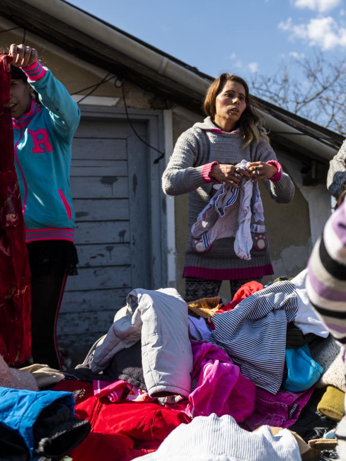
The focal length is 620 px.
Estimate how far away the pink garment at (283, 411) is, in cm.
299.0
